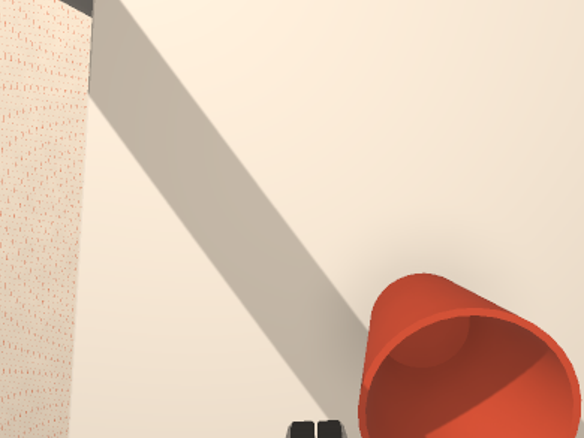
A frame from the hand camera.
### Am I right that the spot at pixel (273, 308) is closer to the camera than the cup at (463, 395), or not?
No

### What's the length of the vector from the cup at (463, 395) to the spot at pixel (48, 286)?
103 cm

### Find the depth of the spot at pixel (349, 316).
28 cm

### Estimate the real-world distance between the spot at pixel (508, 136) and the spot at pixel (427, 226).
6 cm

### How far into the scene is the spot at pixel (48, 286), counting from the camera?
107 cm

